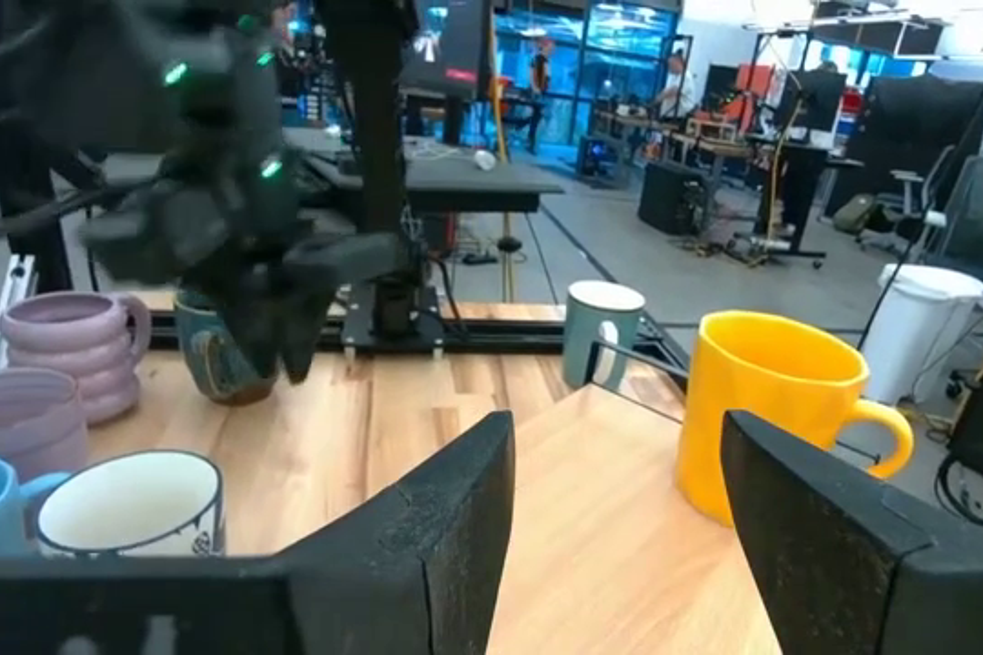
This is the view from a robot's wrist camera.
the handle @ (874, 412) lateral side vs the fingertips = right
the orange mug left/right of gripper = right
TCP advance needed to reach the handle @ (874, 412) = 6.4 in
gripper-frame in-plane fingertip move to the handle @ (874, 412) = right 5.6 in, then down 3.3 in
